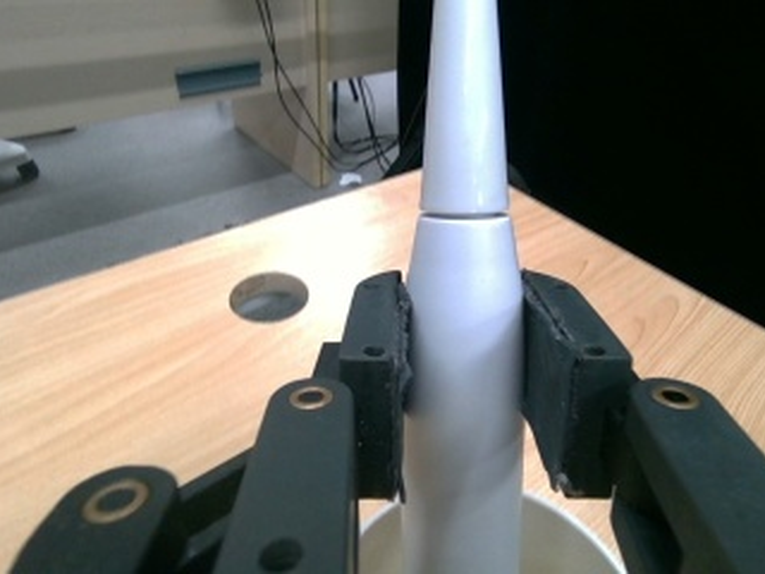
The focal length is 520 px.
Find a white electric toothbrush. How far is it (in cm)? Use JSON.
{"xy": [464, 422], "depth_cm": 9.3}
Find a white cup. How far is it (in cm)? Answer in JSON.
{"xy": [562, 546], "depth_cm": 13.3}
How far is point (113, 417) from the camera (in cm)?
25.4
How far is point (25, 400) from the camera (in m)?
0.257
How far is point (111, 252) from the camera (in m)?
1.323
